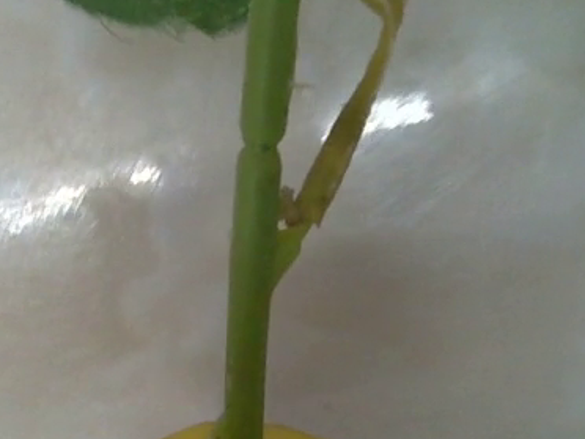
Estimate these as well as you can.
Question: How far away from the viewer does the point at (264, 219) sit? Round it.
Answer: ~3 inches

Question: Is the point at (415, 63) less than 2 inches out from the lens?
Answer: No

Question: what depth is the point at (398, 19) at
Round it.
Answer: ~4 inches

Question: Let me check the distance from the point at (480, 10) to the point at (219, 189). Round it.
Answer: ~2 inches

Question: What is the distance between the camera and the point at (552, 158)? Round it.
Answer: ~4 inches

Question: Distance, the point at (552, 158) to the point at (415, 63)? Round it.
Answer: ~1 inch

Question: Please tell me the depth of the point at (480, 10) as seen from the camera. Round it.
Answer: ~4 inches

